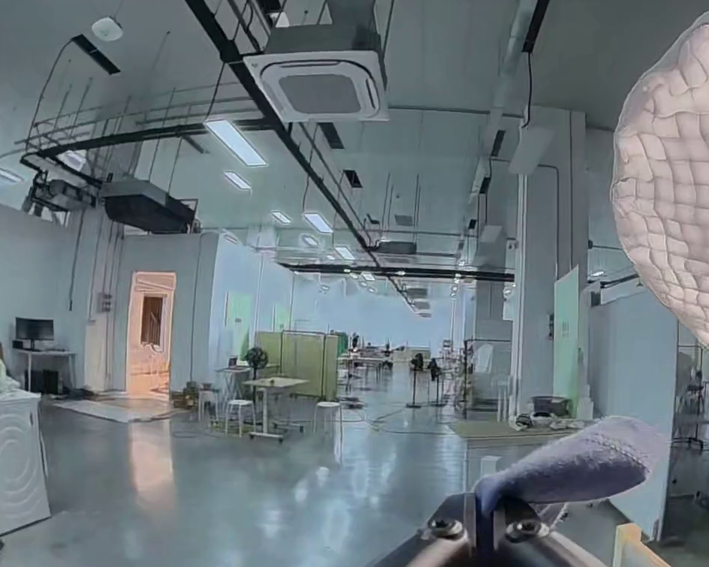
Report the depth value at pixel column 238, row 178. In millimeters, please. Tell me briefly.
Relative to the camera, pixel column 238, row 178 sits at a depth of 7368 millimeters.
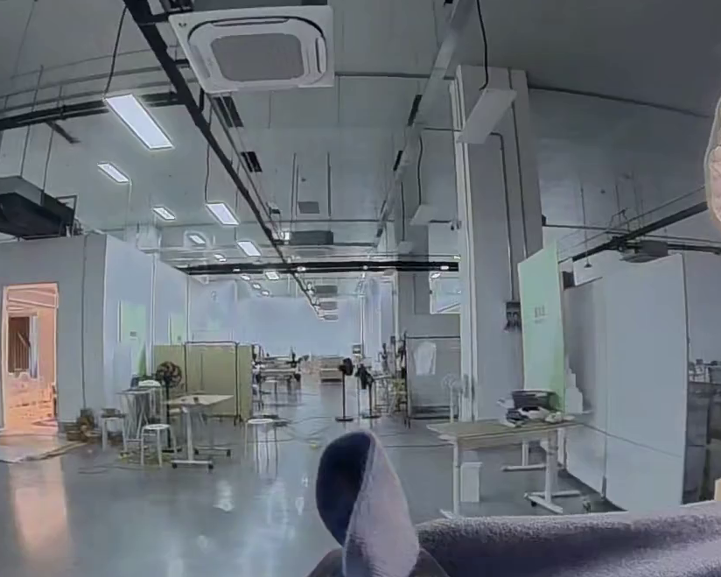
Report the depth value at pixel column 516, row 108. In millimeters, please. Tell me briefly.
Relative to the camera, pixel column 516, row 108 sits at a depth of 6557 millimeters.
